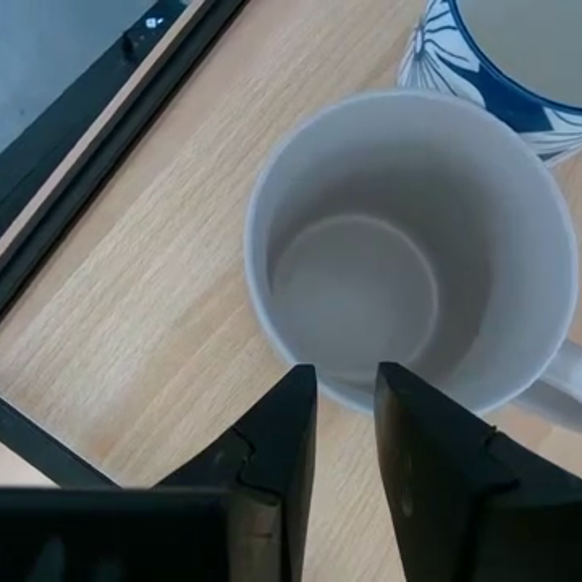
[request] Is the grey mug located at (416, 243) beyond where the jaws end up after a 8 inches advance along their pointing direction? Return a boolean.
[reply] False
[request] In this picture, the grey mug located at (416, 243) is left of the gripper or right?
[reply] right
